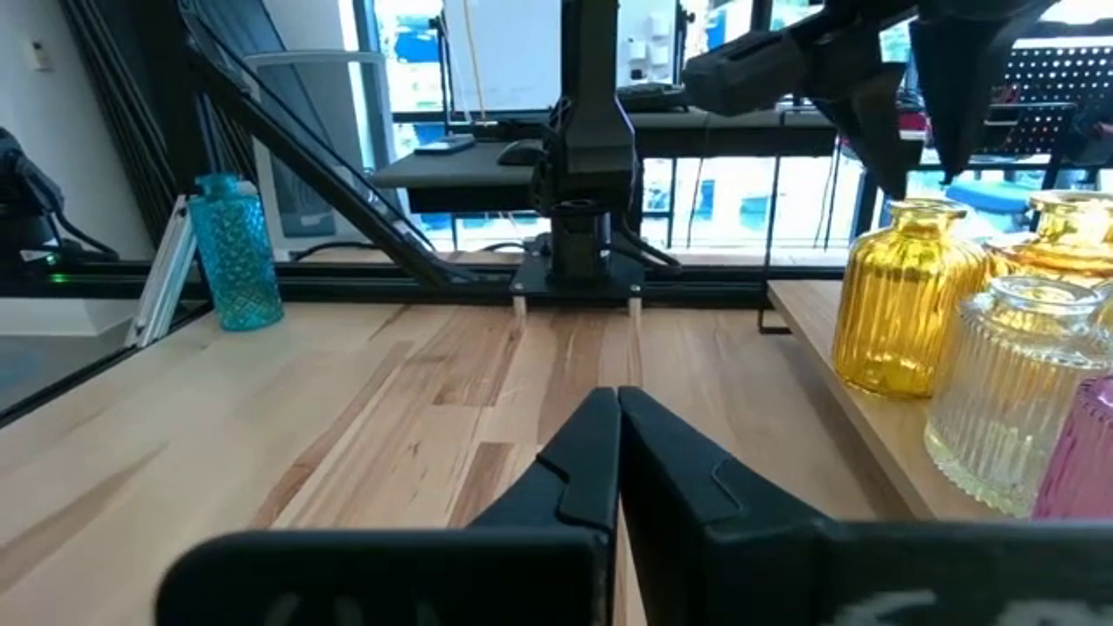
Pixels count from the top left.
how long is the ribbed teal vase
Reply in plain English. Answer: Around 139 mm, longest side.
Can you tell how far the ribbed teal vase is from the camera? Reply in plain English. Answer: Looks like 481 mm.
